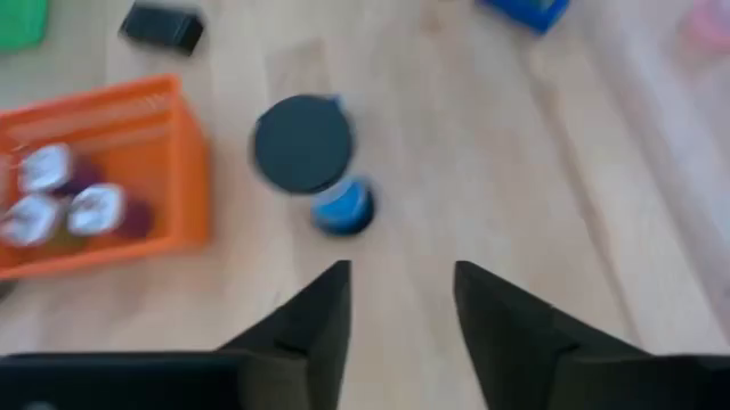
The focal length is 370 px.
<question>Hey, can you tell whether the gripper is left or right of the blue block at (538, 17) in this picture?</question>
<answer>left</answer>
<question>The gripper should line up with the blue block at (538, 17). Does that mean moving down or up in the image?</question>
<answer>up</answer>
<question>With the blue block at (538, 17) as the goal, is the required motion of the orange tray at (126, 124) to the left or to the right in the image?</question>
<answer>right</answer>
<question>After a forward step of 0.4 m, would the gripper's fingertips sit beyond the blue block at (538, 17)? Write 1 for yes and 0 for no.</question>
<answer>1</answer>
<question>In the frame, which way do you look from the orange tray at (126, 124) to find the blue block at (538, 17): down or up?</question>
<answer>up</answer>
